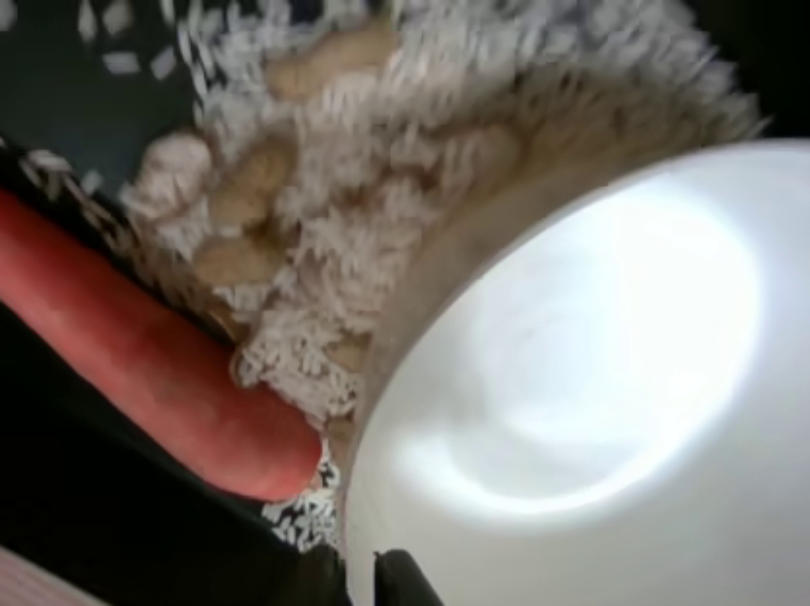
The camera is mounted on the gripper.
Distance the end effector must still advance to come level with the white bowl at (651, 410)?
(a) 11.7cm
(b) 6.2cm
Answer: b
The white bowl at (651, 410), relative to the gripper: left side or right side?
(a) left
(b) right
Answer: b
